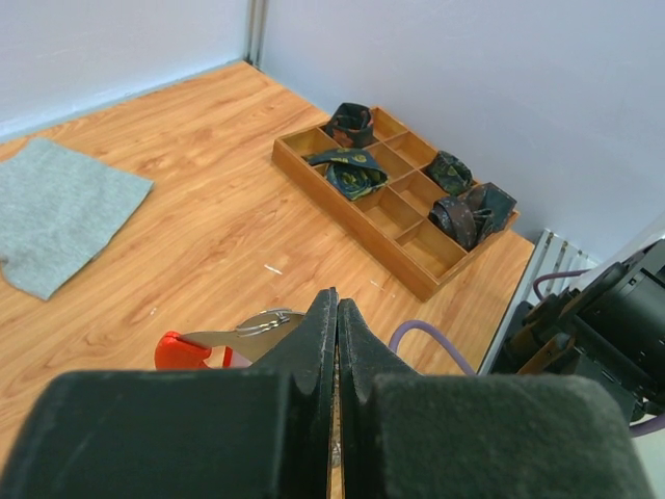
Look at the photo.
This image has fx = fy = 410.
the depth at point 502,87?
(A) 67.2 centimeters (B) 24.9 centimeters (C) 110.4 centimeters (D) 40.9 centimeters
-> (A)
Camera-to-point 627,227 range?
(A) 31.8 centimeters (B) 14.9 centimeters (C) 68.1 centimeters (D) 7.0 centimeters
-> (C)
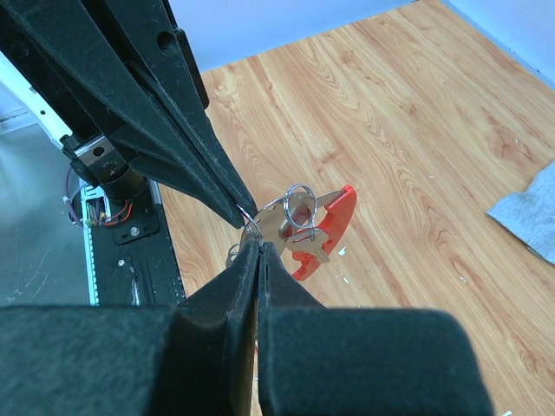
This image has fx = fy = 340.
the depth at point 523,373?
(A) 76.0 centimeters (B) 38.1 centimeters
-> (B)
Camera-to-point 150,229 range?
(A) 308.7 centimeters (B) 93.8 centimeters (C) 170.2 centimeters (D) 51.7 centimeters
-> (D)
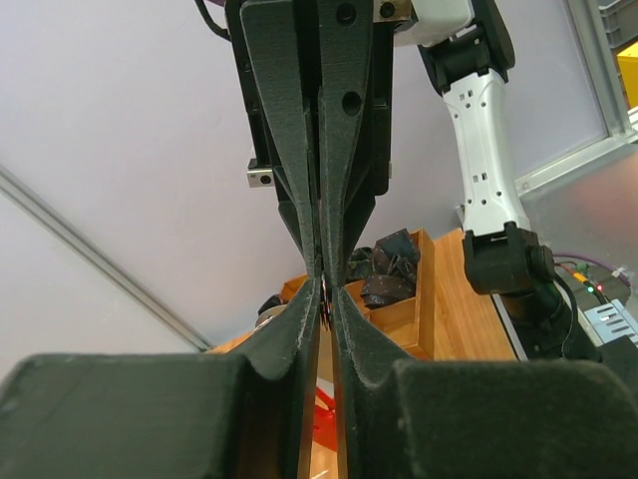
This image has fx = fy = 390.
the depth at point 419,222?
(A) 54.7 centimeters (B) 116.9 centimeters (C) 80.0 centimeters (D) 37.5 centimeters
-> (C)
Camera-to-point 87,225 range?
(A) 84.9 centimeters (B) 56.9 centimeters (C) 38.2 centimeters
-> (A)
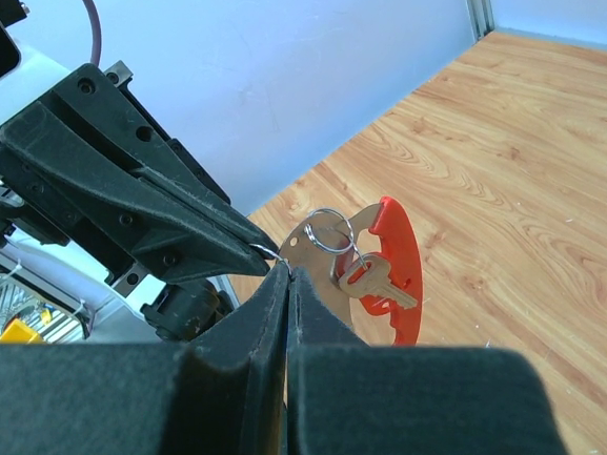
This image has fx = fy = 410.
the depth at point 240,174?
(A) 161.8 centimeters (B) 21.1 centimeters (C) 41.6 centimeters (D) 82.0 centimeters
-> (D)
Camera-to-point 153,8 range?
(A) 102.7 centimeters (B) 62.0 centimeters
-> (B)
